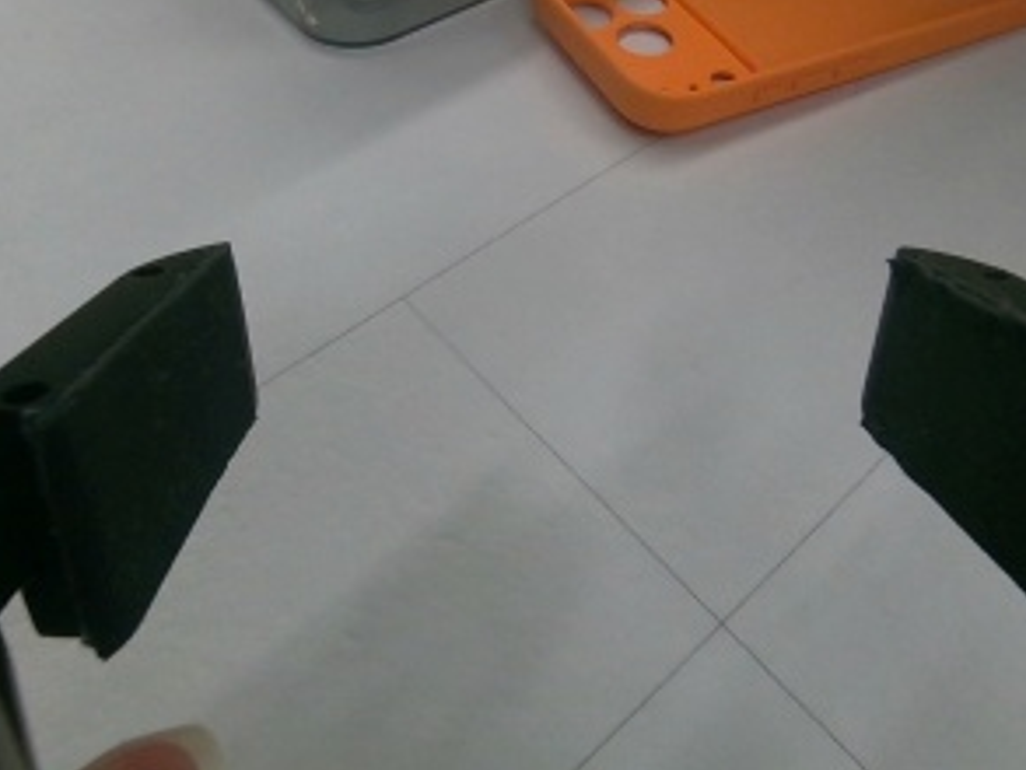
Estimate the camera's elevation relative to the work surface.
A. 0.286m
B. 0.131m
B
